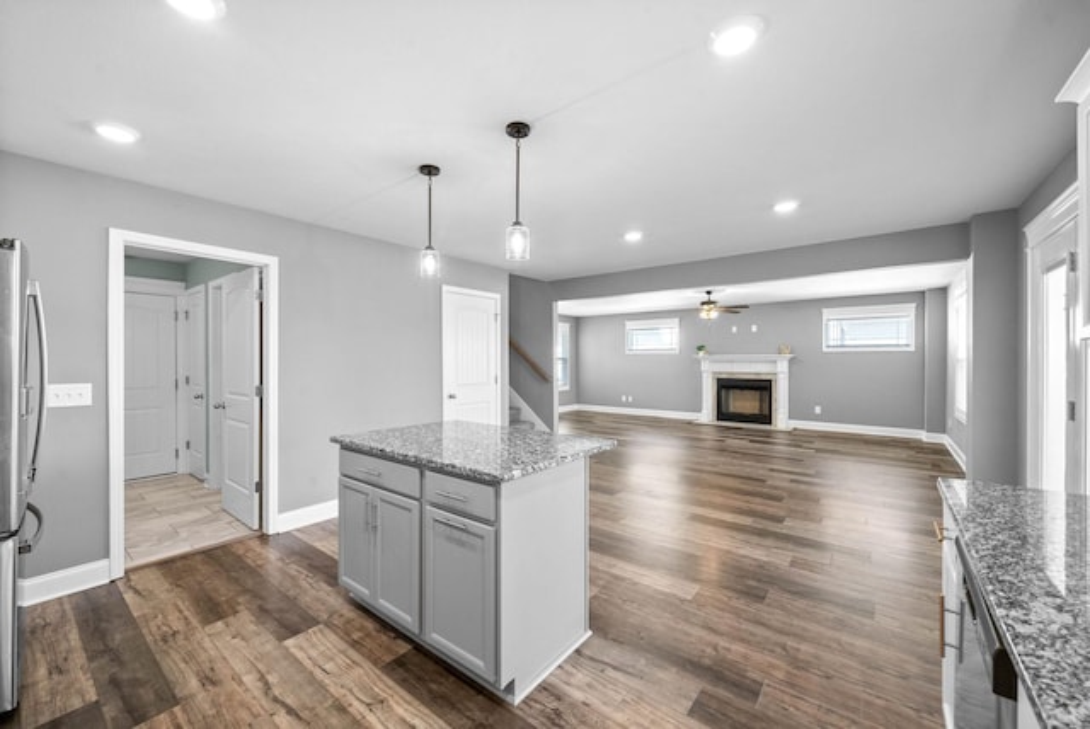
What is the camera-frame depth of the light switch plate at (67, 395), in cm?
266.2
